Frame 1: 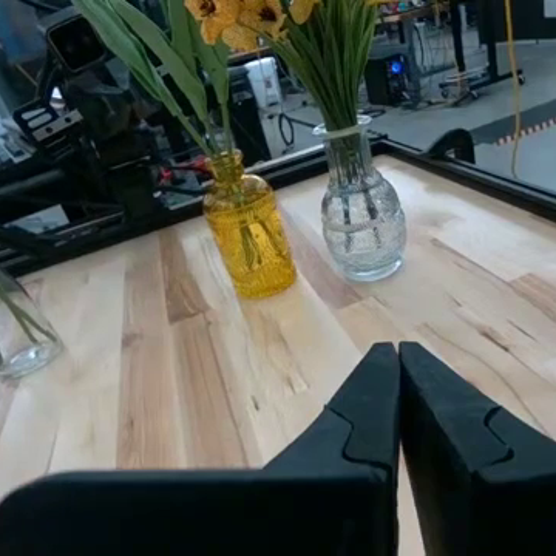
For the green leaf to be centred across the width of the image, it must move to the right.
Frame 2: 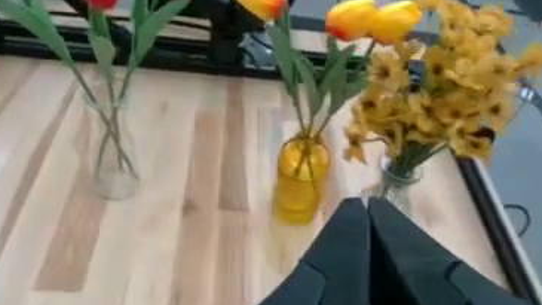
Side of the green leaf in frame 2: left.
